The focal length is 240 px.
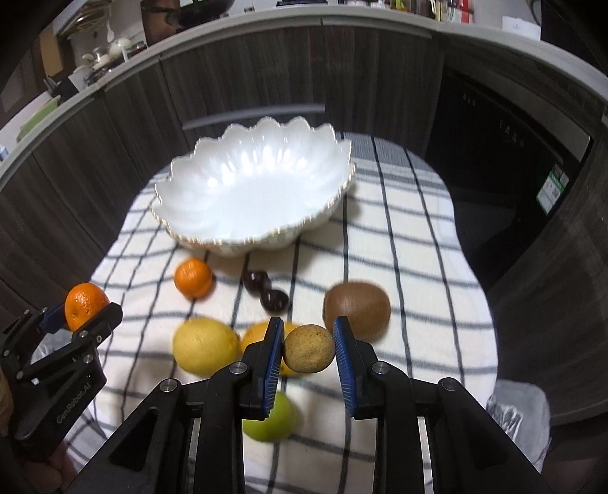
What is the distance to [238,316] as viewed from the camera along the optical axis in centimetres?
23.8

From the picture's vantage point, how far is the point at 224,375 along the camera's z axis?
67mm

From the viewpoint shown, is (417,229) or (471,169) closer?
(417,229)

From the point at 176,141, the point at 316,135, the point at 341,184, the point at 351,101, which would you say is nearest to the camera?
the point at 341,184

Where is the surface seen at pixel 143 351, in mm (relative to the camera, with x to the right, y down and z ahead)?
(-191, 120, 211)

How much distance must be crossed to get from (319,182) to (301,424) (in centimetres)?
31.1

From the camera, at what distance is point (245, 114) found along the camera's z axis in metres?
0.778

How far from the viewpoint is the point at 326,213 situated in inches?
9.75

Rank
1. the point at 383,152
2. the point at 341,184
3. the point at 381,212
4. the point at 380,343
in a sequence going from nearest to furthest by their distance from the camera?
the point at 380,343, the point at 341,184, the point at 381,212, the point at 383,152

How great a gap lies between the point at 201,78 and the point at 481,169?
0.948 m

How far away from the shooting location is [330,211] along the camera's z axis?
25.1cm

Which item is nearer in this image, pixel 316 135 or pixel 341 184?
pixel 341 184

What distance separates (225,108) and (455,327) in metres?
0.953

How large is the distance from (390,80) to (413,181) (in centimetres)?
54.6

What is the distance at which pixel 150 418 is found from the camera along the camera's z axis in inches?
1.77

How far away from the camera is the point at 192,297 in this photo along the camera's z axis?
0.256m

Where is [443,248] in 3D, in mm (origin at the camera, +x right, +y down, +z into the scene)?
(182, 0, 271)

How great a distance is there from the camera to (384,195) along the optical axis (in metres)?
0.338

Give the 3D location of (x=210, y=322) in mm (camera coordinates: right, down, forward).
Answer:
(-84, 66, 191)

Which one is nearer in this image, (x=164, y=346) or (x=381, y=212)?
(x=164, y=346)

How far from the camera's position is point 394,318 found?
0.731 ft

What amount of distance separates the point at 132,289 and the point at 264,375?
30.2 cm
